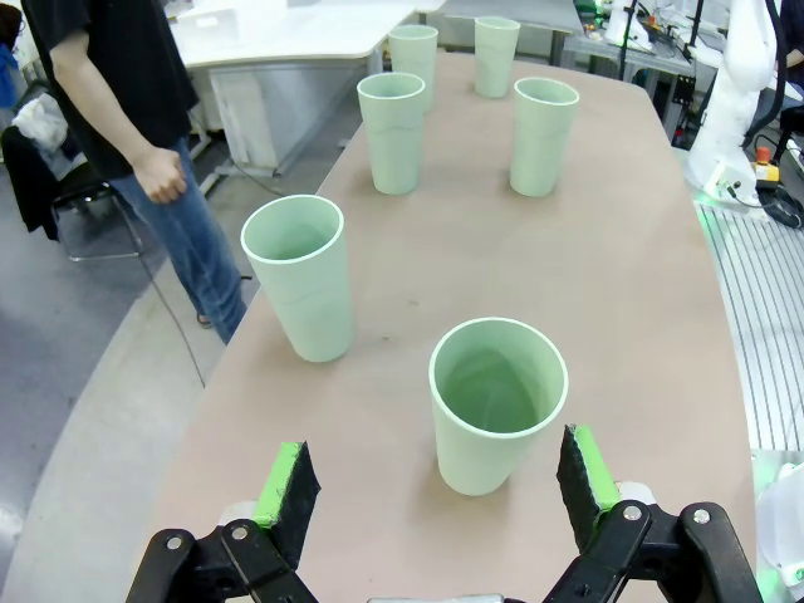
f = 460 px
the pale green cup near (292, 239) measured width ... 7 cm
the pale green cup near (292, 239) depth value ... 42 cm
